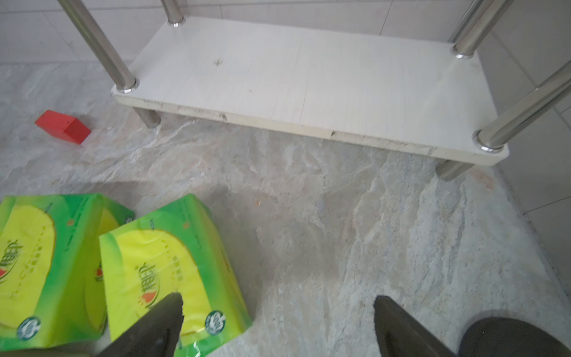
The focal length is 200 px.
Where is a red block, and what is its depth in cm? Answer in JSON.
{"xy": [60, 125], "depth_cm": 31.3}
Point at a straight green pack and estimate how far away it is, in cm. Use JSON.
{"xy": [52, 294], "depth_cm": 17.7}
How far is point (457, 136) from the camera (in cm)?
23.1
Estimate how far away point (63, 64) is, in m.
0.434
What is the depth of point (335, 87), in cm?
27.2
